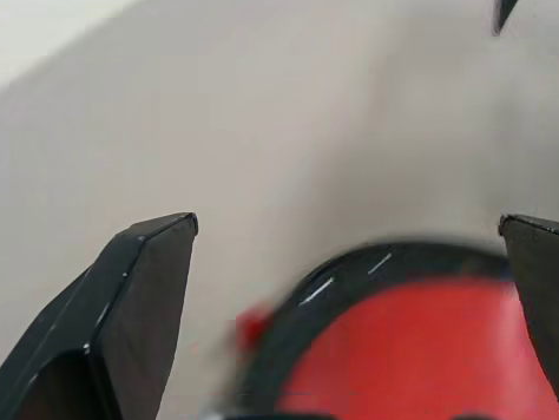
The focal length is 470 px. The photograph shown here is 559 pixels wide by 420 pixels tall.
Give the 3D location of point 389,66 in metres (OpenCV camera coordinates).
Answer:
(0.090, -0.118, 0.371)

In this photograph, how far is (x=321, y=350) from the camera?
199 mm

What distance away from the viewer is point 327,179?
0.289 metres

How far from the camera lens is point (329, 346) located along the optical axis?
0.200m

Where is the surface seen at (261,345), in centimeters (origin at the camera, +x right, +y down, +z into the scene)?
(-0.8, 5.9, 20.6)

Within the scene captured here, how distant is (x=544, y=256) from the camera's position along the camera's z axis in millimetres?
83

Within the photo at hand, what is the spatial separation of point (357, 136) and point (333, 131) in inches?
0.71

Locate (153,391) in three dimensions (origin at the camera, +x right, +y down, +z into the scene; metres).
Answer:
(-0.019, 0.028, 0.075)

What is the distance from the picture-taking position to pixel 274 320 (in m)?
0.213

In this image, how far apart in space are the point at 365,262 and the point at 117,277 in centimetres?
17.6

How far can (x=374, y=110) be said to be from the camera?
33.4cm

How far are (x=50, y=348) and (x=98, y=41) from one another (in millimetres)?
473

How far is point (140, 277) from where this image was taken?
7.2 cm

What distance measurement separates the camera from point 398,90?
34.7cm

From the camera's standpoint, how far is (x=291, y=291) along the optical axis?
22.4cm
